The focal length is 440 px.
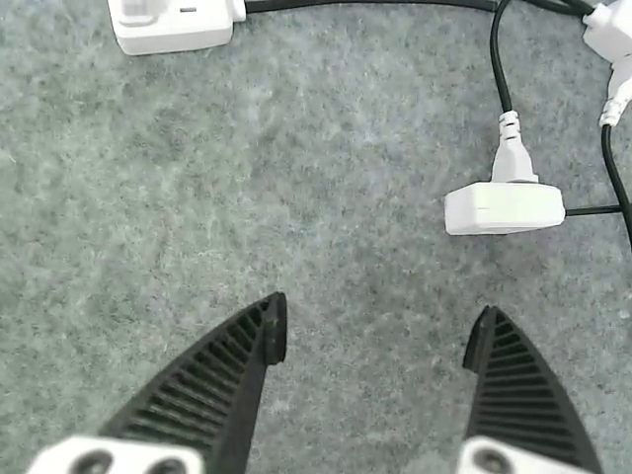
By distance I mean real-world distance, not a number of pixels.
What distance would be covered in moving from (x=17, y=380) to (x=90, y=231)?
0.225 ft

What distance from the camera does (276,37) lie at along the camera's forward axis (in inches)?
8.52

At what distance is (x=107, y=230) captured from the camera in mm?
197

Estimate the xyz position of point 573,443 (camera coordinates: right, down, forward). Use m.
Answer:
(0.044, 0.037, 0.079)

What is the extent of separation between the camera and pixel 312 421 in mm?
210

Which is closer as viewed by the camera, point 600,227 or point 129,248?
point 129,248

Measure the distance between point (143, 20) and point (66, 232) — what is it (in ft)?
0.312

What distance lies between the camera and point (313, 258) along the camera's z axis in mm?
214

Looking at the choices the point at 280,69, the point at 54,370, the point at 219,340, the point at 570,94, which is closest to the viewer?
the point at 219,340

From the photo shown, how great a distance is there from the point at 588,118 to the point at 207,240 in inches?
8.49

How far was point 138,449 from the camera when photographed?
72 mm

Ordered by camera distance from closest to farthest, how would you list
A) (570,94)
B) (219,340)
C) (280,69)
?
(219,340) < (280,69) < (570,94)

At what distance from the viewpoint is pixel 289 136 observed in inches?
8.46

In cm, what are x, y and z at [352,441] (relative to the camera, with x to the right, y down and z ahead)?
(1.3, 9.7, 21.3)

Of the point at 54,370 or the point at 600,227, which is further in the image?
the point at 600,227

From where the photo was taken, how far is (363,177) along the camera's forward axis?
22.1cm

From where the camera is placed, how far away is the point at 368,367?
21.6 centimetres

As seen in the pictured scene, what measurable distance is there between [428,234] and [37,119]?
187 millimetres

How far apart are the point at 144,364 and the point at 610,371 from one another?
9.38 inches

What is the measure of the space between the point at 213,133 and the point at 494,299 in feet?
0.533

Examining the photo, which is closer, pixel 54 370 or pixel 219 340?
pixel 219 340

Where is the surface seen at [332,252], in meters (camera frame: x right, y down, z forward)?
(0.003, 0.007, 0.216)

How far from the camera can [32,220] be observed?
19.1cm
